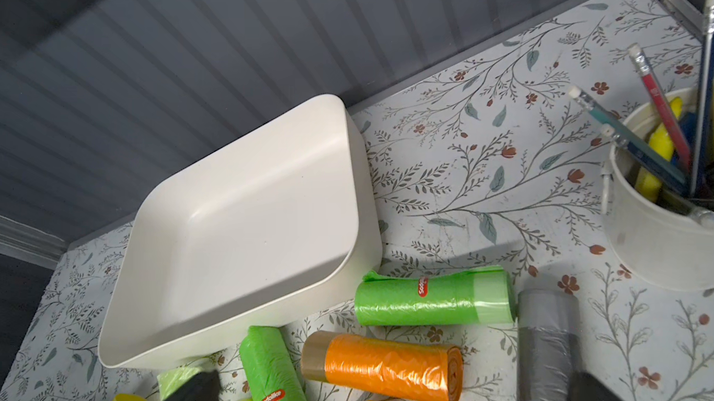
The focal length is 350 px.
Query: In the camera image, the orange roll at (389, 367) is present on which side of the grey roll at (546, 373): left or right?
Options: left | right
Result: left
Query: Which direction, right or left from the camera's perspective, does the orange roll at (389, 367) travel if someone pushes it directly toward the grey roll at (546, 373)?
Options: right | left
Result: right
